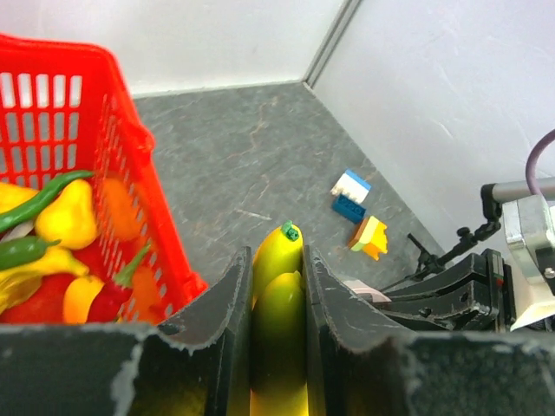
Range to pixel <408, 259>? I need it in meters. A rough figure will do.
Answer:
About 0.75 m
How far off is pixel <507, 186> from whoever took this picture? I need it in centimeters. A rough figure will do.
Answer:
About 55 cm
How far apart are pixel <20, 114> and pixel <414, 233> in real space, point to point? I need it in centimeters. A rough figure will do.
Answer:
About 72 cm
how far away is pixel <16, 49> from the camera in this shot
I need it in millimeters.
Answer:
About 366 mm
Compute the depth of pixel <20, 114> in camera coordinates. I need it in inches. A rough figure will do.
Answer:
About 16 in
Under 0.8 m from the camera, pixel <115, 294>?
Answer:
Yes
